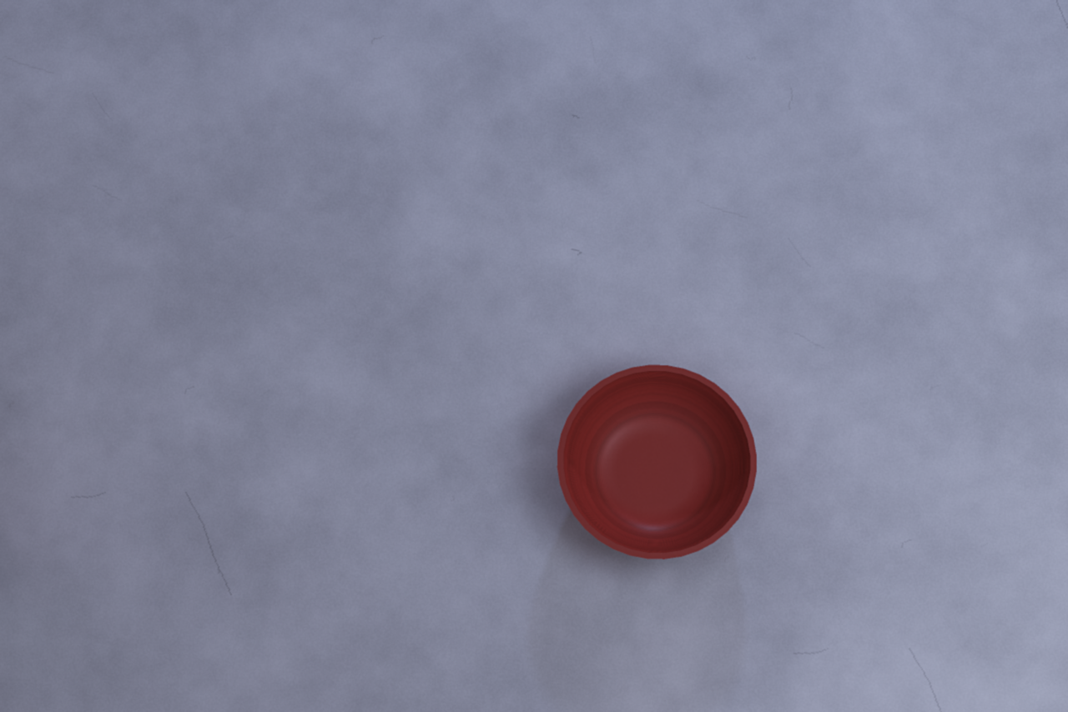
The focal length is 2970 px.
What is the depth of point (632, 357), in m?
1.441
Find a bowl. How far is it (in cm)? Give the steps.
Position in the image: (657, 462)
Edges: (557, 461), (756, 461)
Apparent size = 756 − 557 = 199 px
Real size ≈ 9.4 cm
Distance from the camera = focal length × real size / apparent size = 2970 × 9.4 / 199 = 140.3 cm
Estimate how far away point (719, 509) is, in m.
1.407
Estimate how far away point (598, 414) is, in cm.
141.8
